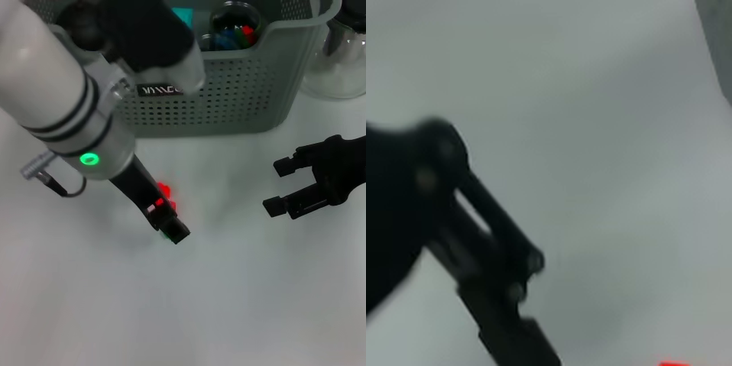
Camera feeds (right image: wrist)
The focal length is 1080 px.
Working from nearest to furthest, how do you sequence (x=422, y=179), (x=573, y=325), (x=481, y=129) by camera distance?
(x=422, y=179) → (x=573, y=325) → (x=481, y=129)

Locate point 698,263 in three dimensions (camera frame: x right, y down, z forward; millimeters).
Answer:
(51, 28, 377)

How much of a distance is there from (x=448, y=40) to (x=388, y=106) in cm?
5.2

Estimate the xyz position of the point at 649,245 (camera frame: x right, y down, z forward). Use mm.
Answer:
(36, 23, 392)

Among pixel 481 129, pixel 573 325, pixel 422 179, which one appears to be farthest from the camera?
pixel 481 129

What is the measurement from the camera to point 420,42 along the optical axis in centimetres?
55.9

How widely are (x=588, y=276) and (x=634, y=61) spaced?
0.125 m

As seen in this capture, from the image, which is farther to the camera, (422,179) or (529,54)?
(529,54)

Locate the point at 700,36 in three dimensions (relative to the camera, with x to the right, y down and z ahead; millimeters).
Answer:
(64, -62, 475)

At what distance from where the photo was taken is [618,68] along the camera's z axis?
1.574 ft

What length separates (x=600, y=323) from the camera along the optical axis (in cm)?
37.1

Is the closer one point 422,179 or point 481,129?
point 422,179

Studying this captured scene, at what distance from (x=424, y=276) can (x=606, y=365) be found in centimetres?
9.6

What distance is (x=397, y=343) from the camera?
0.397m

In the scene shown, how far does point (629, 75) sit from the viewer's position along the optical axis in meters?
0.472

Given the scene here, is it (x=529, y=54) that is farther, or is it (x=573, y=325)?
(x=529, y=54)

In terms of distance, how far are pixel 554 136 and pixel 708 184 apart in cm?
8.1

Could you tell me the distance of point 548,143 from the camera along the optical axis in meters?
0.457

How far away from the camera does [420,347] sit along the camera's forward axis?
391 mm

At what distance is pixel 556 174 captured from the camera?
1.444 feet

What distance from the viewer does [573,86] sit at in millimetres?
481

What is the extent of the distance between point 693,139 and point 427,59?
0.560ft
